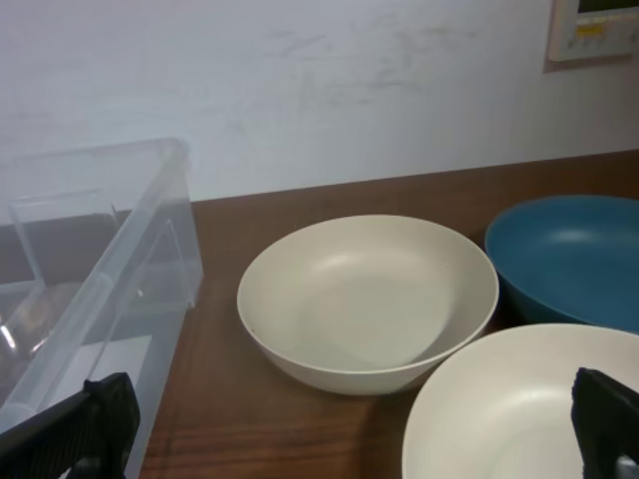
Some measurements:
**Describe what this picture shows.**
Two cream bowls and a blue one sit on a dark brown wooden surface beside a clear plastic container, with a white wall behind them and black gripper fingers at the lower edges.

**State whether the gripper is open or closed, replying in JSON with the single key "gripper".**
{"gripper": "open"}

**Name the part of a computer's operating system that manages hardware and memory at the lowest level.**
The kernel

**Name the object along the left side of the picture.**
A clear plastic container

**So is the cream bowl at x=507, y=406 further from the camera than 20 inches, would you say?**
No

